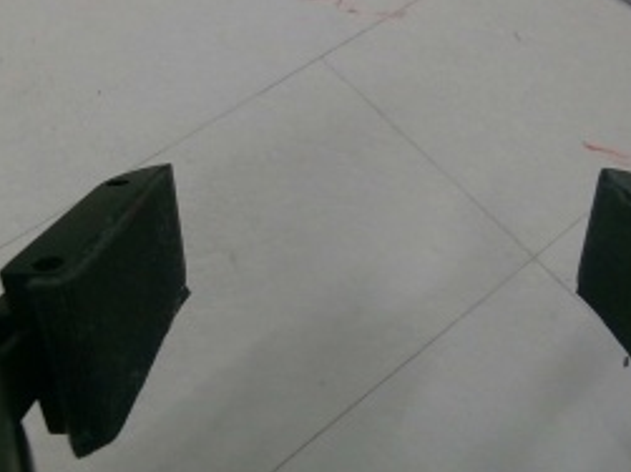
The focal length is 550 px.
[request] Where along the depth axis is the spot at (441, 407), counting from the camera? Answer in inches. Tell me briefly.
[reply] 4.9 inches from the camera.
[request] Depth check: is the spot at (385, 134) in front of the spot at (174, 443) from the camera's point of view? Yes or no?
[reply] no
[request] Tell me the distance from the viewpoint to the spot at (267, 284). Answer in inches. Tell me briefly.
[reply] Estimated at 5.6 inches.
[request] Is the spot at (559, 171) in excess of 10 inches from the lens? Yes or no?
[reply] no
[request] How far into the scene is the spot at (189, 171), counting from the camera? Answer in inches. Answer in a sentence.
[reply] I'd say 6.3 inches.
